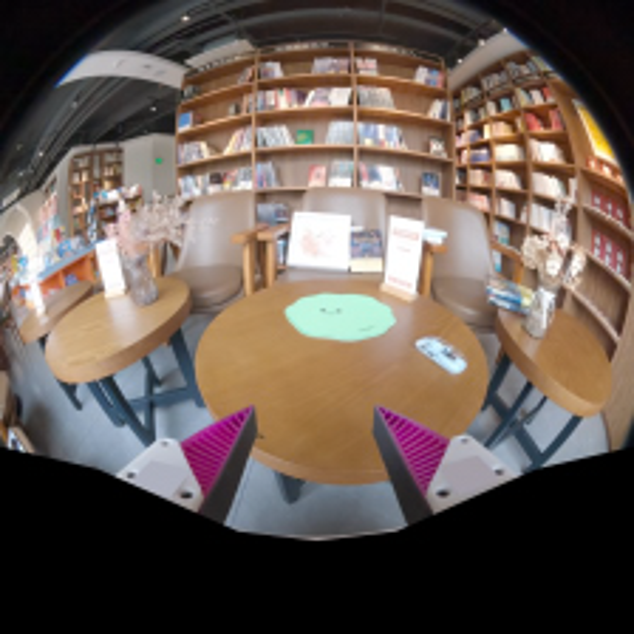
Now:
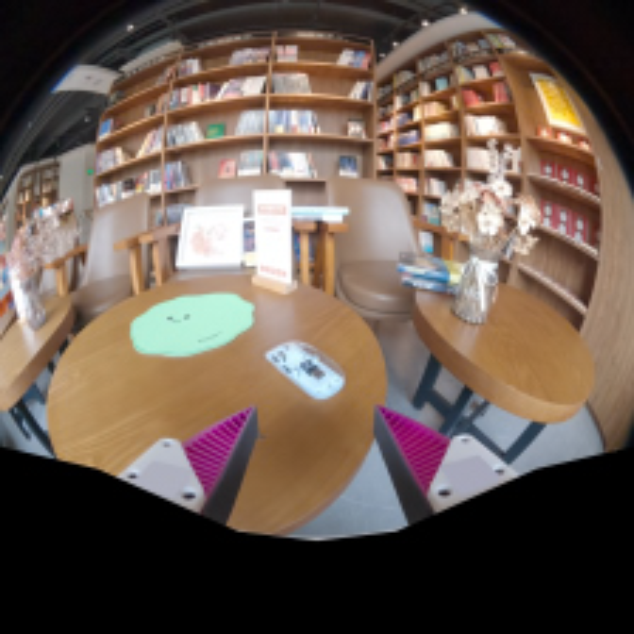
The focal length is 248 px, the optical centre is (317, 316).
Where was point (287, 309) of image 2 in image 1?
[414, 314]
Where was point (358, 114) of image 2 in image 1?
[437, 132]
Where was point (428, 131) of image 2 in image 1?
[498, 151]
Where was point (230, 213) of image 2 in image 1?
[338, 221]
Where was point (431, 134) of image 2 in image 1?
[501, 154]
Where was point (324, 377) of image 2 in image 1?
[456, 360]
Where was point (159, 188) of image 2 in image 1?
[250, 186]
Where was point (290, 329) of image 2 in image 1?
[422, 328]
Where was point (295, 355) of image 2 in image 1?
[436, 344]
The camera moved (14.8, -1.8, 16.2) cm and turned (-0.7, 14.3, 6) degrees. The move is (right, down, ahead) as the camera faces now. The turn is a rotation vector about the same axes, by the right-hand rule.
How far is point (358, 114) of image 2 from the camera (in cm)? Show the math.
In image 1: (437, 132)
Lens distortion: too large to triangulate
Depth ≈ 168.3 cm
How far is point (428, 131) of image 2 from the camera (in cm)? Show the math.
In image 1: (498, 151)
Lens distortion: too large to triangulate
Depth ≈ 211.2 cm
